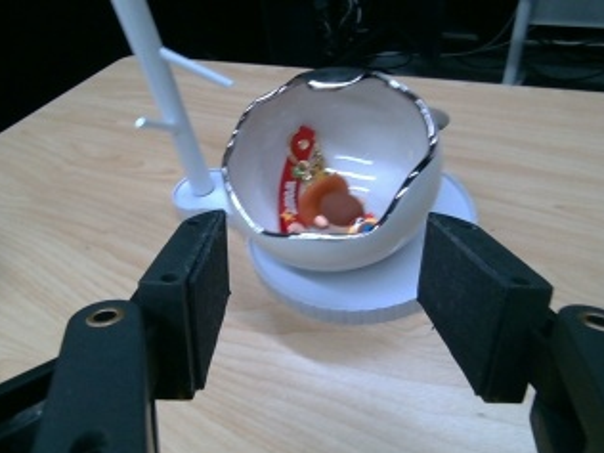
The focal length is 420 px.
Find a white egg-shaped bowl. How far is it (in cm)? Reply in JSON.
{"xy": [369, 119], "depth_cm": 29.2}
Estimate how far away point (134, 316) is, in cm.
6.8
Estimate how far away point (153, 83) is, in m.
0.297
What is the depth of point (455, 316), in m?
0.089
